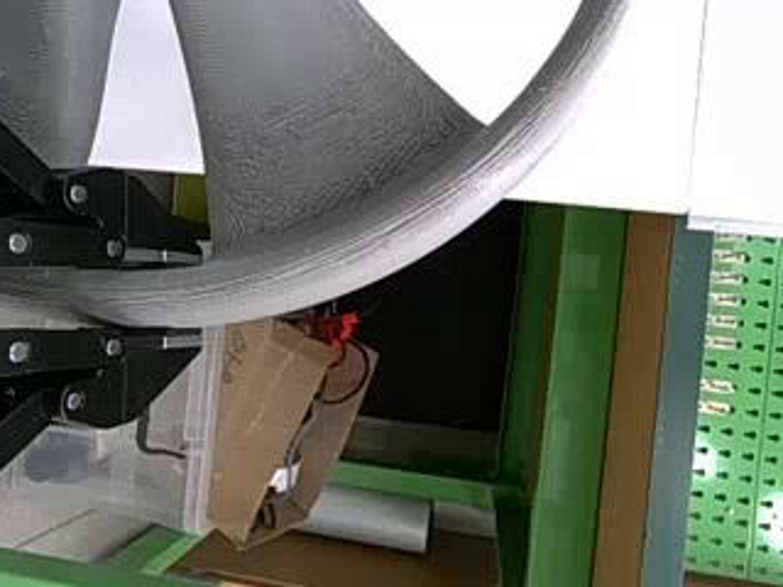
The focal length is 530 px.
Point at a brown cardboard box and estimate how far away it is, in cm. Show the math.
Location: (280, 365)
Edges: (240, 547), (305, 336)
Size in pixels = √((305 − 240)² + (547 − 336)²) = 221 px
Actual size ≈ 29.9 cm
Depth = focal length × actual size ÷ size in pixels = 530 × 29.9 ÷ 221 = 71.7 cm
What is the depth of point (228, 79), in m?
0.140
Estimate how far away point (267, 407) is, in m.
0.732
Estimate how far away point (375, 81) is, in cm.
13.9
